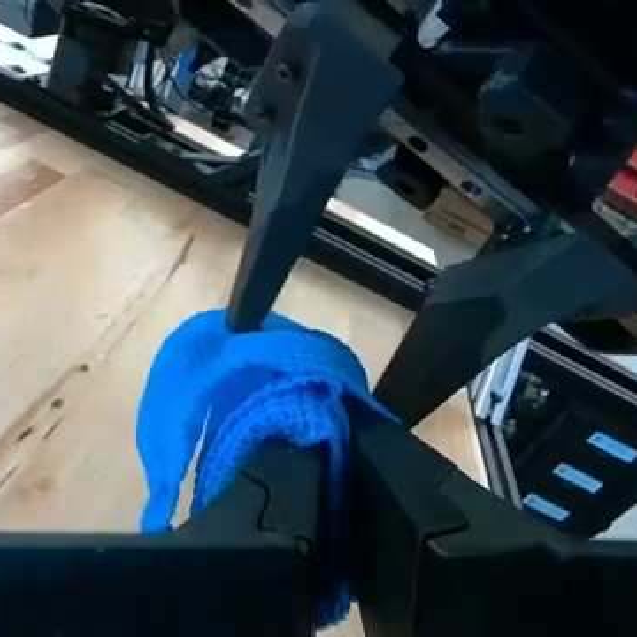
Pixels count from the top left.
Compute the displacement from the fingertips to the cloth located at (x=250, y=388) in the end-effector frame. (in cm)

1.3 centimetres to the left; 1.1 centimetres up; 0.8 centimetres back

